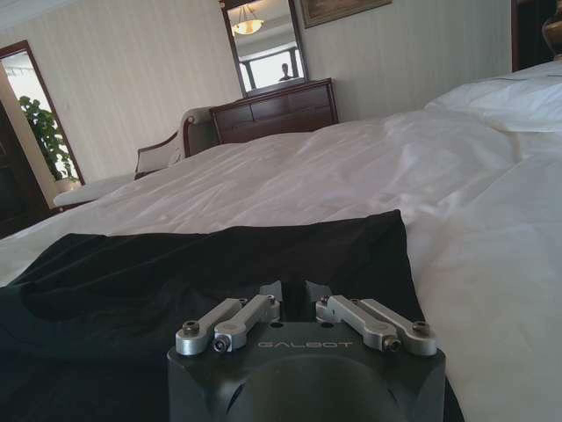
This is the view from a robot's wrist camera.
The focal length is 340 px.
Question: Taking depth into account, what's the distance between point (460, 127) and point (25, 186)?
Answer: Roughly 5.13 meters.

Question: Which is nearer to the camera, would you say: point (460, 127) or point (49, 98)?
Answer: Point (460, 127).

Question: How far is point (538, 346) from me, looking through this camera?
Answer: It's about 0.21 meters away.

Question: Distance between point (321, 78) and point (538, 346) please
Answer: ~3.50 meters

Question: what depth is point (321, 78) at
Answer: The camera is 3.39 meters from point (321, 78).

